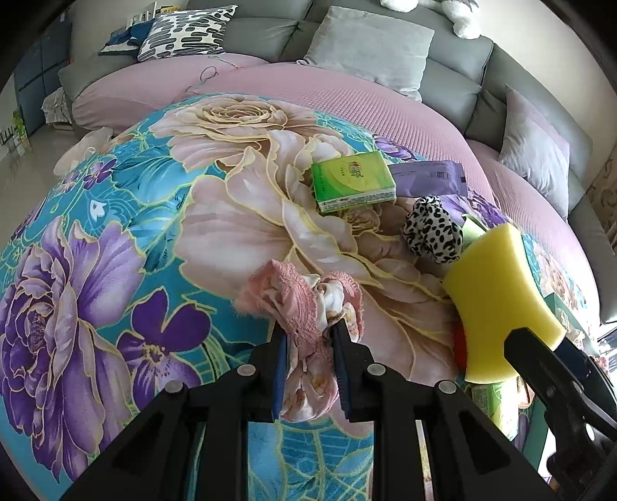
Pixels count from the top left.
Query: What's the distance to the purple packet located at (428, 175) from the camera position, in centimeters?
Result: 17.5 cm from the camera.
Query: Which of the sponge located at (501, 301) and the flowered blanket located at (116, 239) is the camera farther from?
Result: The flowered blanket is more distant.
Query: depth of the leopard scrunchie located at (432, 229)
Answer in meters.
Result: Its depth is about 0.150 m.
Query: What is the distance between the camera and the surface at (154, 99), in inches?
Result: I'd estimate 16.3 in.
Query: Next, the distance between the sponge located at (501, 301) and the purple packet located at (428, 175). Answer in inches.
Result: Roughly 4.7 in.
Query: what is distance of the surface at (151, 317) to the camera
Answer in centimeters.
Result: It's 12.0 cm away.
